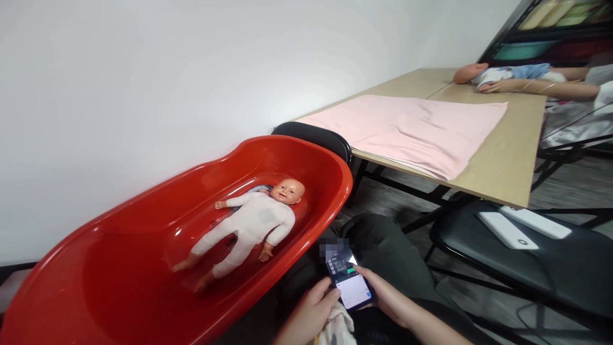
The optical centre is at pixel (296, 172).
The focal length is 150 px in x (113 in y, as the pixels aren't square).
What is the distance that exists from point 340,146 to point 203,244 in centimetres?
59.3

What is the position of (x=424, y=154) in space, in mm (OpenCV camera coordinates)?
(375, -69, 446)

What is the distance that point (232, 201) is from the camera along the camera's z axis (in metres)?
0.59

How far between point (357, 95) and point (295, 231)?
1.04 metres

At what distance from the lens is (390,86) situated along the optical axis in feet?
3.05

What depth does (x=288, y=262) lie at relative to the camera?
1.022ft

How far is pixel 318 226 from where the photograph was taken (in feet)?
1.19

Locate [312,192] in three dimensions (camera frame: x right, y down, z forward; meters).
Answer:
(0.059, 0.097, 0.553)

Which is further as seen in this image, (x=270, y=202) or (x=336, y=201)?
(x=270, y=202)

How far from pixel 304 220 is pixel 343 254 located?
7.26 inches

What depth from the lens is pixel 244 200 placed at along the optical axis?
1.894 ft

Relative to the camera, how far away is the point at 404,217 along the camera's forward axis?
1041 mm

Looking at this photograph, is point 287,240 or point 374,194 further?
point 374,194

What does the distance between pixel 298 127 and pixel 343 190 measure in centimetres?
37.0

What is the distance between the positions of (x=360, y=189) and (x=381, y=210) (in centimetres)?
23.2

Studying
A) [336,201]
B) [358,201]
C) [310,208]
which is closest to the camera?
[336,201]

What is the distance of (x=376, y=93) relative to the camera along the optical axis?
0.90 metres

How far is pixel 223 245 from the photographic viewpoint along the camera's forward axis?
502mm

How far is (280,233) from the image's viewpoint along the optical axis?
0.49 m

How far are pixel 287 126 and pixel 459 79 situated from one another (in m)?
1.10

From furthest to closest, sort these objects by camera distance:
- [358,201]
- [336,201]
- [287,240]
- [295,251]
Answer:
[358,201], [287,240], [336,201], [295,251]

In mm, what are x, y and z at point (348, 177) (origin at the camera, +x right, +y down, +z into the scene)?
(146, 19, 430)
